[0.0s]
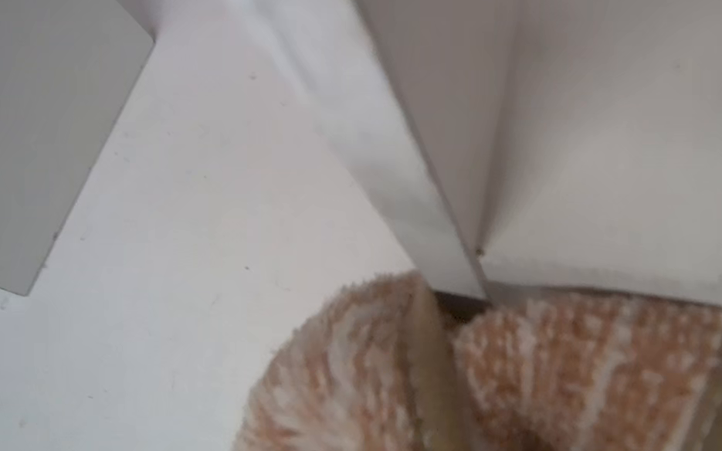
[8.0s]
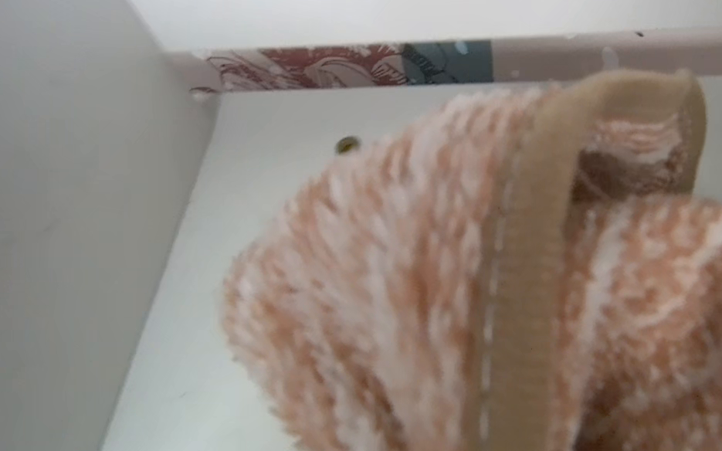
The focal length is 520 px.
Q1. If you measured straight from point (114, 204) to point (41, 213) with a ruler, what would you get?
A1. ~20 millimeters.

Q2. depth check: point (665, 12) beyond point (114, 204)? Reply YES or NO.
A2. NO.

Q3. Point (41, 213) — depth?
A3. ~132 millimeters.

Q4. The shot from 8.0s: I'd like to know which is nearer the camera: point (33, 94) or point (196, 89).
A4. Point (33, 94).

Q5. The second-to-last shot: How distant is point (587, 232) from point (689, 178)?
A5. ~19 millimeters.

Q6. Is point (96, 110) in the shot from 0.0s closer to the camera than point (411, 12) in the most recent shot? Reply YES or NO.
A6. NO.

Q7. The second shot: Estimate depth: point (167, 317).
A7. ~158 millimeters.

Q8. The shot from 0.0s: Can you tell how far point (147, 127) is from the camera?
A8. ~309 millimeters.

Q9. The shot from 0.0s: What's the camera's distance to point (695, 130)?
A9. ~80 millimeters.

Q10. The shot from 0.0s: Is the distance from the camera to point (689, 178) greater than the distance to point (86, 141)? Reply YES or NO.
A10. NO.

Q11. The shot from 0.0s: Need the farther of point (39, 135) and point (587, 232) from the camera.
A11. Point (39, 135).

